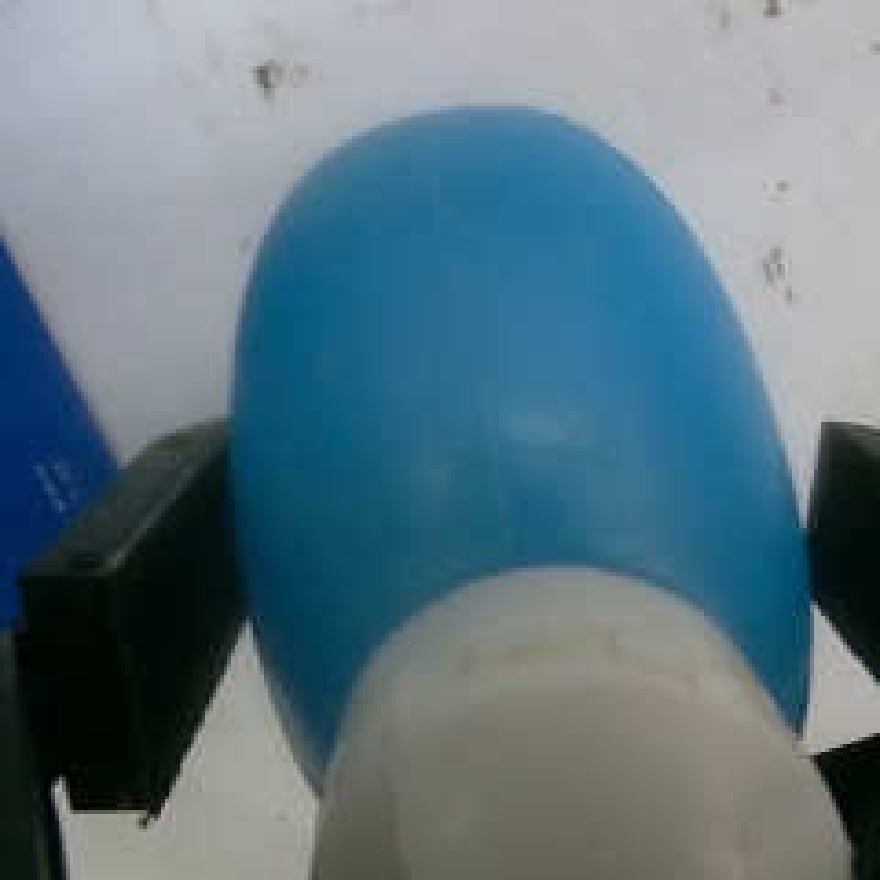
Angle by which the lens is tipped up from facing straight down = 17°
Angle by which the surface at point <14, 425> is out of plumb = 2°
